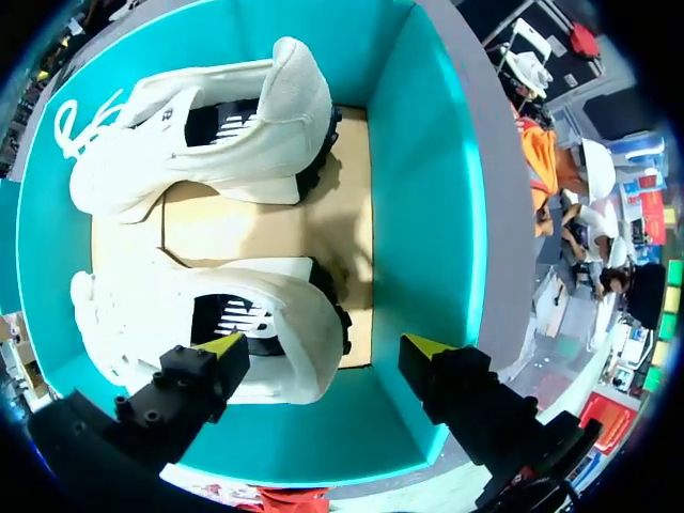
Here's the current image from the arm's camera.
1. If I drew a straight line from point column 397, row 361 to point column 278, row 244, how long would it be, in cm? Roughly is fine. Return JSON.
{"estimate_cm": 14}
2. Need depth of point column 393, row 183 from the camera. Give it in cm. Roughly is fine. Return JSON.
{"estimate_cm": 15}
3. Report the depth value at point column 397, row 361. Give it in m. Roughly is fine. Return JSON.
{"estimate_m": 0.15}
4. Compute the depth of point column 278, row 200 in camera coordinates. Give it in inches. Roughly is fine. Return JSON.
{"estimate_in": 7}
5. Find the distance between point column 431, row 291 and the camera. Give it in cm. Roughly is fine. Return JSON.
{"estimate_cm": 11}
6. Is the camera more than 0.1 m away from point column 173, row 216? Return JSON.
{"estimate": true}
